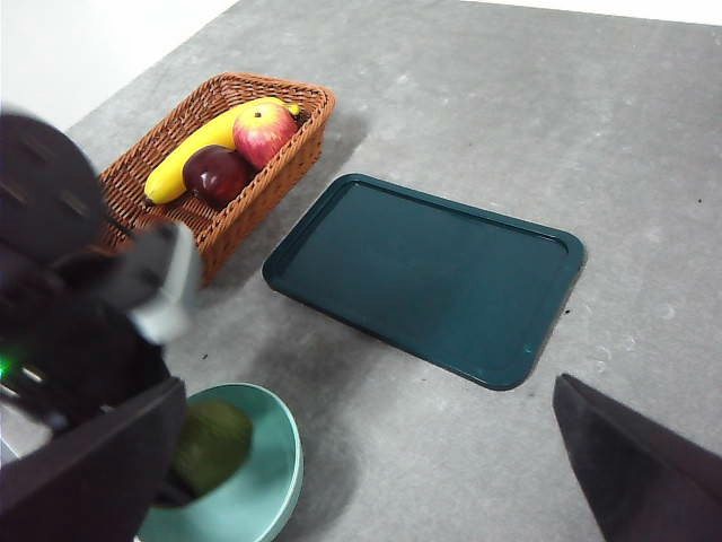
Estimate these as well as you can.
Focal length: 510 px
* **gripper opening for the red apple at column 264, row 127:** 68 millimeters
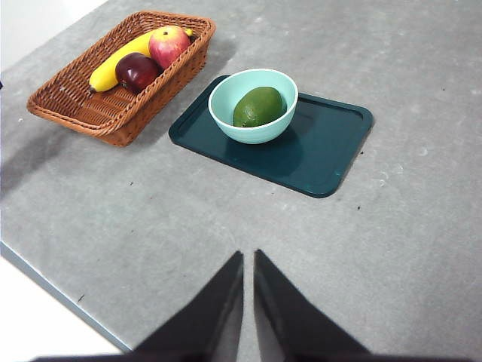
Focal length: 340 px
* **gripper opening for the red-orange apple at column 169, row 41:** 71 millimeters
